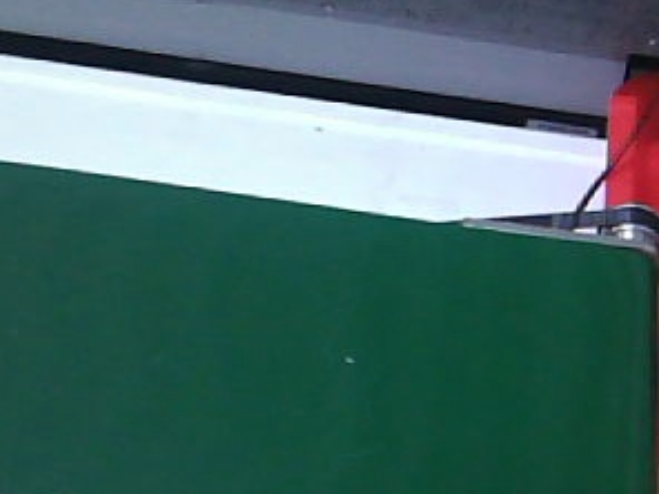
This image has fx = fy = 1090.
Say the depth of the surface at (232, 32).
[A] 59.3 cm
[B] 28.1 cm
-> A
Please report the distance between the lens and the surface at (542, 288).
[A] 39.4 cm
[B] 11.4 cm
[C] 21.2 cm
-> A
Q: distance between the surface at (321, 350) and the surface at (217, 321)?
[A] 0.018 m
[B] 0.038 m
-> B
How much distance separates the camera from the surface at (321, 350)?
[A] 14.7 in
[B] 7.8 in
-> A
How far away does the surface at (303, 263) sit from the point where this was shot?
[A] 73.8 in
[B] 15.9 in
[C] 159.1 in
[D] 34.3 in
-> B
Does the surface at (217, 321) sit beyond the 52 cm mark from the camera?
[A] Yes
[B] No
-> B
